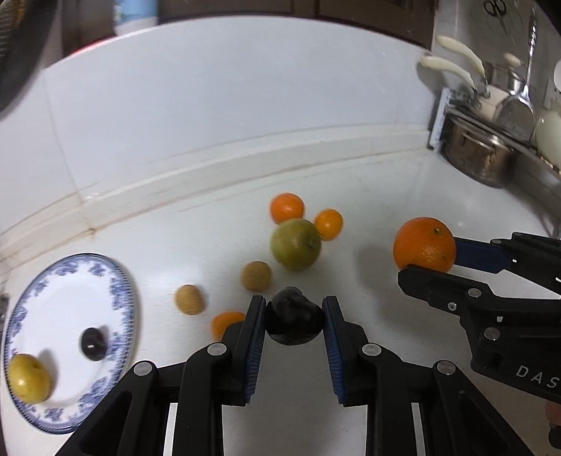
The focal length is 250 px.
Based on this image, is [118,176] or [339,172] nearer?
[118,176]

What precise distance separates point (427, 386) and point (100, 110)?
0.375 meters

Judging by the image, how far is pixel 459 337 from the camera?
176 mm

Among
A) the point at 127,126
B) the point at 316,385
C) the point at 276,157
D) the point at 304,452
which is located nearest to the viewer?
the point at 304,452

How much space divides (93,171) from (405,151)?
59.0 centimetres

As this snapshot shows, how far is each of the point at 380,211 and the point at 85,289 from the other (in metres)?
0.385

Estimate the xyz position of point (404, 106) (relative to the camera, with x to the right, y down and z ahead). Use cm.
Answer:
(25.8, -26.2, 43.7)

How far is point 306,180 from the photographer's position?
37.9 cm

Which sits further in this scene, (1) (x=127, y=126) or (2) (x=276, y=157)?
(2) (x=276, y=157)

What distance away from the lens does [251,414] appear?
0.467 feet

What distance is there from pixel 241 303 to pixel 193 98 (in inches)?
10.04

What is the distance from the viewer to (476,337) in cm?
6.9

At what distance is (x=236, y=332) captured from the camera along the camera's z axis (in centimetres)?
9.5

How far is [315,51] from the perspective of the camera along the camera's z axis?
299 mm

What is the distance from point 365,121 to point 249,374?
46.4cm

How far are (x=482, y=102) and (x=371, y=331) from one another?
1.729 feet

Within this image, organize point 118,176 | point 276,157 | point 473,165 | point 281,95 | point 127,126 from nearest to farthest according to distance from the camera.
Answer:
point 127,126
point 118,176
point 281,95
point 276,157
point 473,165

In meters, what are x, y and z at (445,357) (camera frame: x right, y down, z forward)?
(0.145, 0.114, 0.163)

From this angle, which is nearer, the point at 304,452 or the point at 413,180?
the point at 304,452

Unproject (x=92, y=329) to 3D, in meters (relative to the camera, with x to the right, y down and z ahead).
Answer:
(-0.170, 0.087, 0.163)

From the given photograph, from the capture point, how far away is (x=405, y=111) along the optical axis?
0.447 metres

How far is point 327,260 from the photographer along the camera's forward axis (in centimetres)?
25.7

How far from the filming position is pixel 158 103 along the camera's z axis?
261 millimetres
